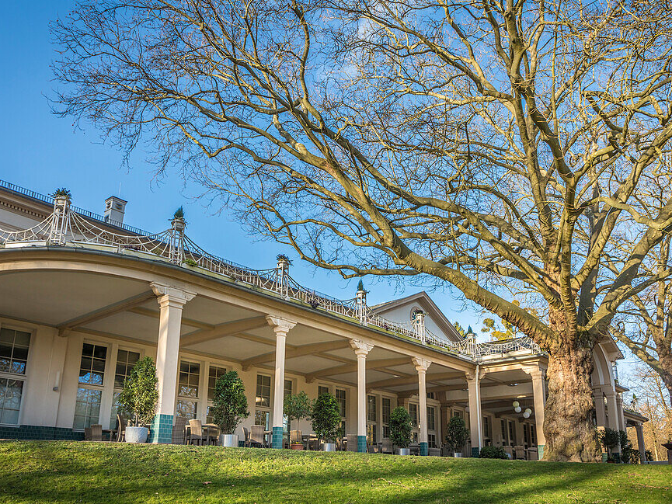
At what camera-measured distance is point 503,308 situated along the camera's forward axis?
32.9 feet

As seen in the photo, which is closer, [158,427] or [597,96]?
[597,96]

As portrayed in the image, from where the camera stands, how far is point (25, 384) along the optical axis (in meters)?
15.8

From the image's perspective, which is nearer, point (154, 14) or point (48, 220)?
point (154, 14)

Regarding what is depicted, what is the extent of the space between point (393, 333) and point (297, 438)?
485cm

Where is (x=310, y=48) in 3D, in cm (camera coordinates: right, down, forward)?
(-42, -343, 915)

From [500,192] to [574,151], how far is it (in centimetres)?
187

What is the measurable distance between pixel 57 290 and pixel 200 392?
7795 millimetres

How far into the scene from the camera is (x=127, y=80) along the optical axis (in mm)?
9532

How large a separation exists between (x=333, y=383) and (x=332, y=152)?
57.3ft

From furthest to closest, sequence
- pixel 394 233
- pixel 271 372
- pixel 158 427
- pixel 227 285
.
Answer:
pixel 271 372
pixel 227 285
pixel 158 427
pixel 394 233

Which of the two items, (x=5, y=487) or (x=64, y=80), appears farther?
(x=64, y=80)

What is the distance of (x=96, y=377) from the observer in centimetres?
1740

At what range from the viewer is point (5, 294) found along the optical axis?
13918 mm

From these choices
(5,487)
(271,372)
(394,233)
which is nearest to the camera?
(5,487)

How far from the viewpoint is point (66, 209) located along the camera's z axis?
1237 centimetres

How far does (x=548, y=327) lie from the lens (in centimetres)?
1091

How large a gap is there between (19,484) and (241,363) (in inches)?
561

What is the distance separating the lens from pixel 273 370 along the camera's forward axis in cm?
2234

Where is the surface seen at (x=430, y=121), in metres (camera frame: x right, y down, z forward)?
(1.66, -2.30, 9.49)

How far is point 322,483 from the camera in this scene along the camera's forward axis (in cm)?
840

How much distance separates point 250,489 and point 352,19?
24.8 feet

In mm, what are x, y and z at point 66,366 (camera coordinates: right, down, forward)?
(-7953, 3398, 16702)
